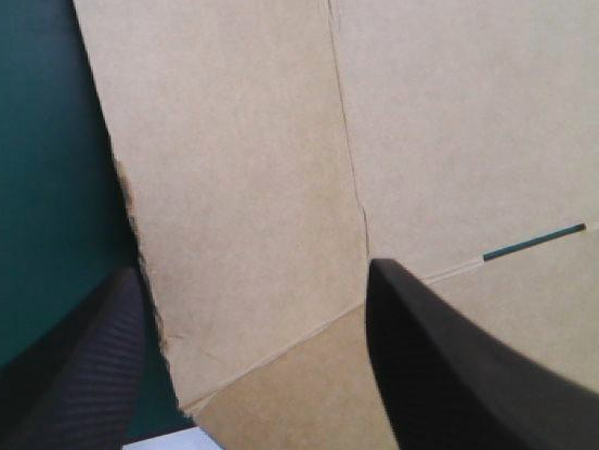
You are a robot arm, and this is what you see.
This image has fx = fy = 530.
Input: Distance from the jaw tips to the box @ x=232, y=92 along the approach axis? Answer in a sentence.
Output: Ignoring sideways offset, the box @ x=232, y=92 is ahead of the fingertips along the gripper's axis by 10.1 cm.
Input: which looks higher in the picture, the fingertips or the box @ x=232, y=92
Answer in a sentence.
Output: The box @ x=232, y=92 is higher in the picture.
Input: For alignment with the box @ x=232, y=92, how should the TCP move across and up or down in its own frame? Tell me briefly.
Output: It's 0.7 cm left and 2.4 cm up.
